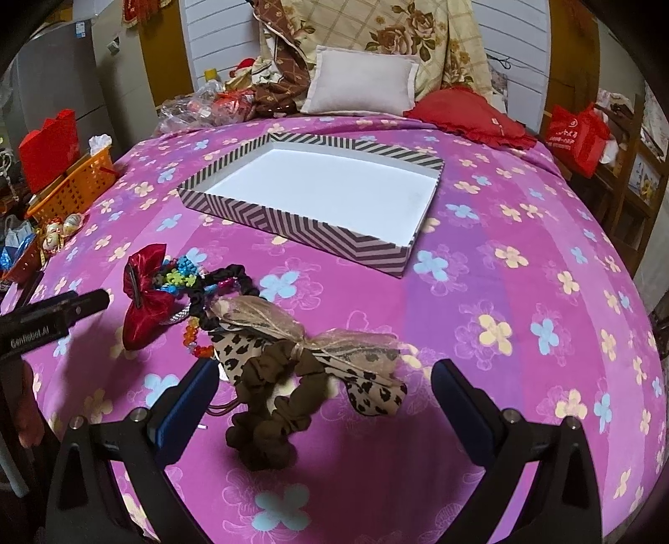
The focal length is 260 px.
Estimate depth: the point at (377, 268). approximately 0.226 metres
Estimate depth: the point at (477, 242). approximately 0.247 metres
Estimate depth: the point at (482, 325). approximately 0.182 metres
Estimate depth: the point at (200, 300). approximately 0.189 metres
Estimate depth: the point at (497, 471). approximately 0.039 metres
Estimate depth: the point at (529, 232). approximately 0.257 metres
